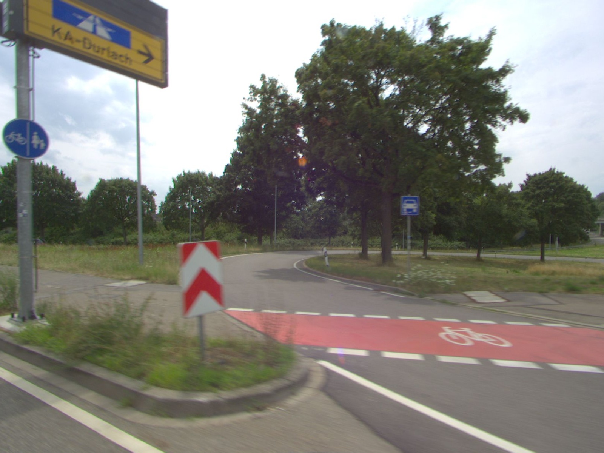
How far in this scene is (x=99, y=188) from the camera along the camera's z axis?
55675mm

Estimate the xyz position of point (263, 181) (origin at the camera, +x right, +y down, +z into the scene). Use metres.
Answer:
(-4.47, -5.13, 44.03)

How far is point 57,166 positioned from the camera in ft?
183

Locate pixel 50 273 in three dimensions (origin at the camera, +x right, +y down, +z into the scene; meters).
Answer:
(-8.42, 1.50, 12.74)

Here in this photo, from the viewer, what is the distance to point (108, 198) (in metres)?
55.3

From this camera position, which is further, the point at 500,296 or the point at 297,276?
the point at 297,276

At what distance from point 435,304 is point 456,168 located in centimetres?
760

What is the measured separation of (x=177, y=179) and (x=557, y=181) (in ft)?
193

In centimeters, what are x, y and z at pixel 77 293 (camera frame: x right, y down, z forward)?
(-536, 155, 906)

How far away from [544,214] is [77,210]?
221ft

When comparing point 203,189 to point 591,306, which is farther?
point 203,189

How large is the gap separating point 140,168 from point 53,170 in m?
50.2

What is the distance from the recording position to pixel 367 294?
1099cm

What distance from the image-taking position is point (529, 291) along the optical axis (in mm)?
10687

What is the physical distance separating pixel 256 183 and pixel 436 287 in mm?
39765

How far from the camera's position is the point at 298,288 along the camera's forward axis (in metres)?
11.7

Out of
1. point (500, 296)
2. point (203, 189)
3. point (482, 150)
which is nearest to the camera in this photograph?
point (500, 296)

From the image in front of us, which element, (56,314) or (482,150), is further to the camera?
(482,150)

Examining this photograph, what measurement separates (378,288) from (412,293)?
1599 mm

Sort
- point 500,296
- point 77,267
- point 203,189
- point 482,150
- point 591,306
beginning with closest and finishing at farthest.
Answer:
point 591,306, point 500,296, point 77,267, point 482,150, point 203,189

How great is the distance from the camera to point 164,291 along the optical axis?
9.77 metres

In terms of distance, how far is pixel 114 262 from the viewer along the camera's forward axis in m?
14.7

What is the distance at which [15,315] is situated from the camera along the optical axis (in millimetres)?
6256
